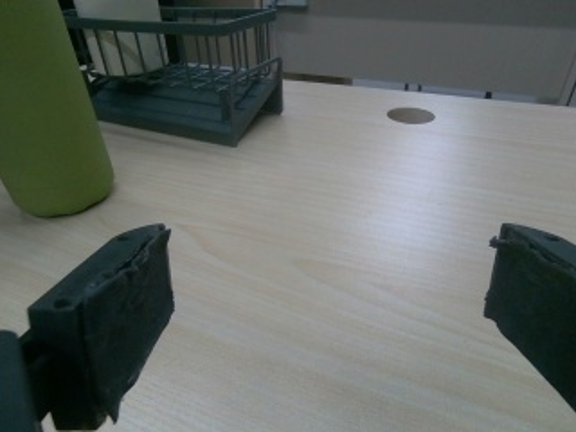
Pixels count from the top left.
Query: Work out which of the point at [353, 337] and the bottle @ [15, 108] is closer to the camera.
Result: point at [353, 337]
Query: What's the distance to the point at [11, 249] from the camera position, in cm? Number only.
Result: 25.2
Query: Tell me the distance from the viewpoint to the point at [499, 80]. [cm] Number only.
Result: 145.2
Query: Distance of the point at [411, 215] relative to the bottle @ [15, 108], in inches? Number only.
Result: 10.3
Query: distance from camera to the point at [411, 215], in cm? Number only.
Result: 27.3
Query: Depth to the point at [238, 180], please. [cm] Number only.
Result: 31.8
